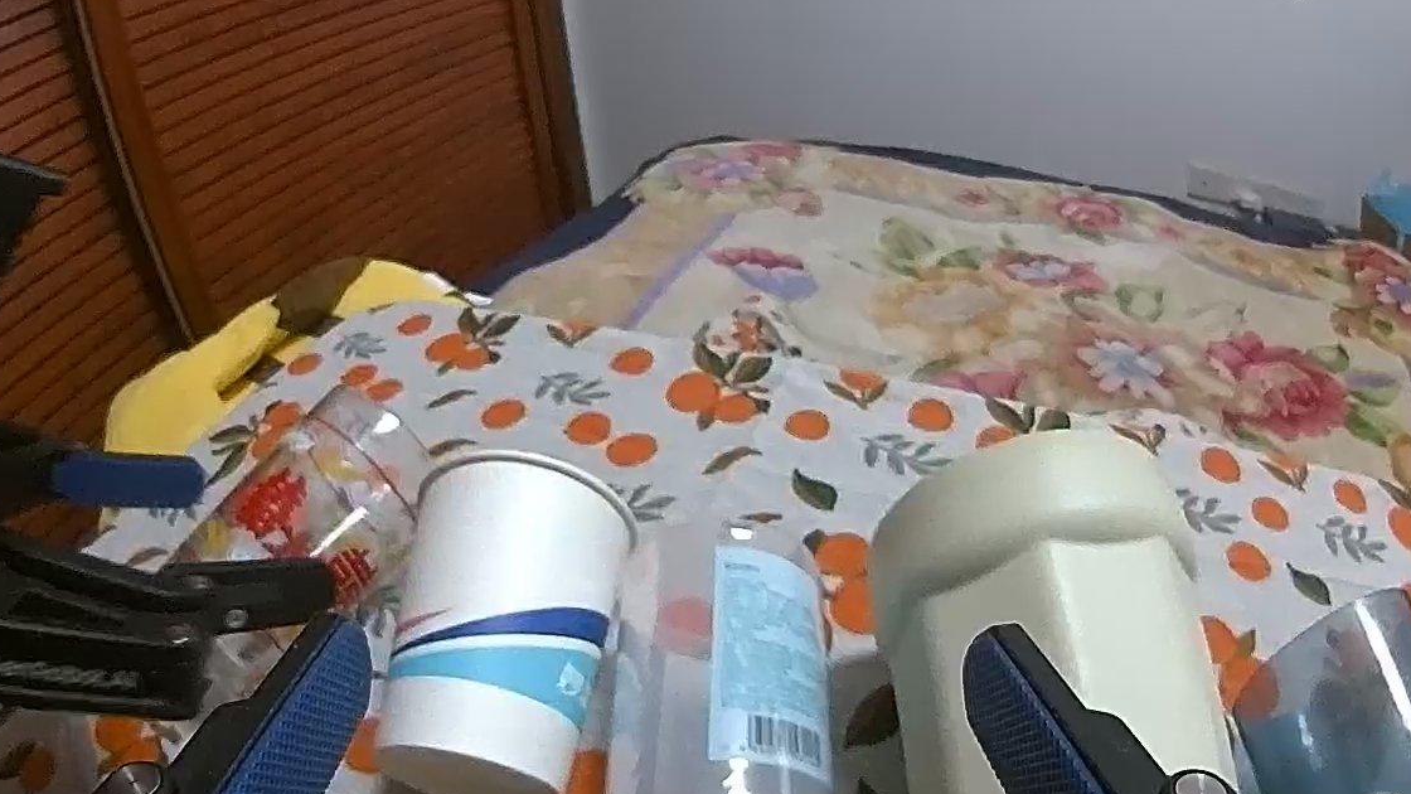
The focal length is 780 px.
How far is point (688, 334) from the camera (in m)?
0.825
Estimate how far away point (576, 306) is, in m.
0.858
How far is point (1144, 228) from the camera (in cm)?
102.1
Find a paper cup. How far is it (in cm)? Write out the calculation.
Location: (509, 591)
Opposite edges: (401, 607), (602, 650)
Size in pixels = √((602 − 401)² + (650 − 607)²) = 206 px
Actual size ≈ 5.4 cm
Distance from the camera = focal length × actual size / size in pixels = 780 × 5.4 / 206 = 20.4 cm
